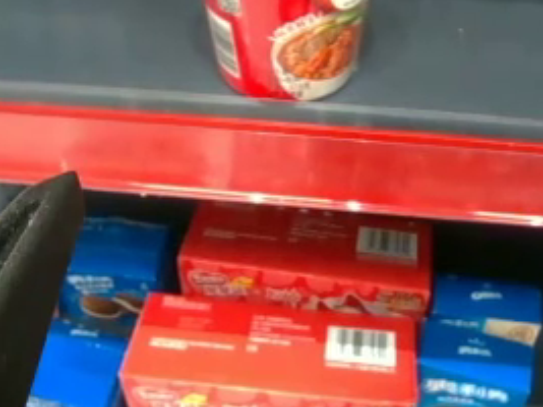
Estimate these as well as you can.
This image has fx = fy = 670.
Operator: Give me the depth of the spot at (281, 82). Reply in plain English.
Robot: Close to 321 mm.
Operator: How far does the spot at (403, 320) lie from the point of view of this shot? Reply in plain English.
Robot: It's about 559 mm away.
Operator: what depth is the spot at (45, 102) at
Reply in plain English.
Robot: That's 342 mm.
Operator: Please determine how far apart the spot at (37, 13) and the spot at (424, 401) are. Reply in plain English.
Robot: Best guess: 442 mm.
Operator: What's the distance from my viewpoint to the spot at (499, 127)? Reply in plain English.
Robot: The depth is 310 mm.
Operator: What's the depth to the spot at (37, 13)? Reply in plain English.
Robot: Close to 392 mm.
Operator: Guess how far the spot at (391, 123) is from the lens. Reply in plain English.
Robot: The camera is 324 mm from the spot at (391, 123).
